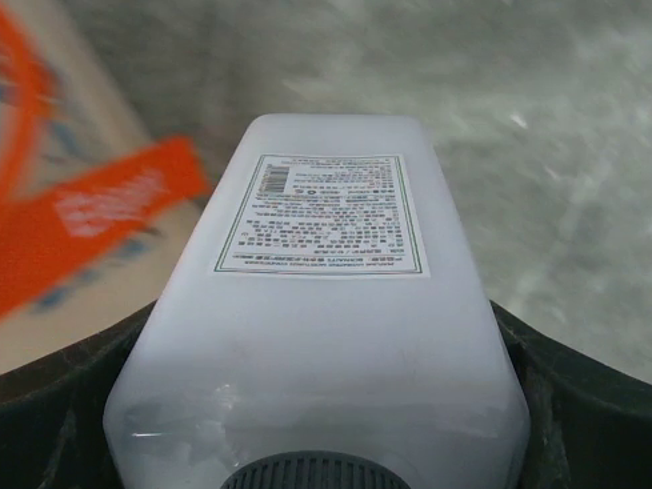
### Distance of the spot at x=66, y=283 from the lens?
260 millimetres.

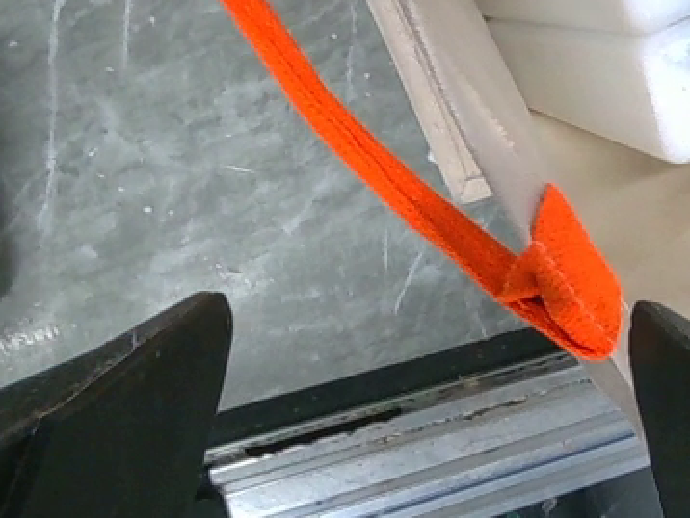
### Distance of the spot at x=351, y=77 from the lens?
370 millimetres.

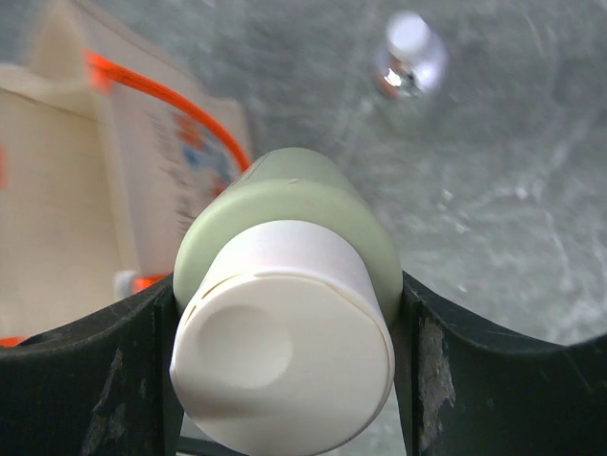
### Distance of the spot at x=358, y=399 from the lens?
92 millimetres.

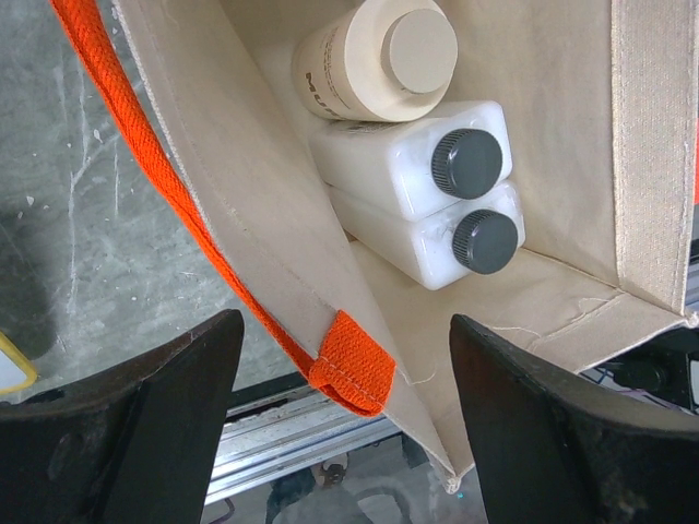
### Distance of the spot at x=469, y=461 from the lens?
191 millimetres.

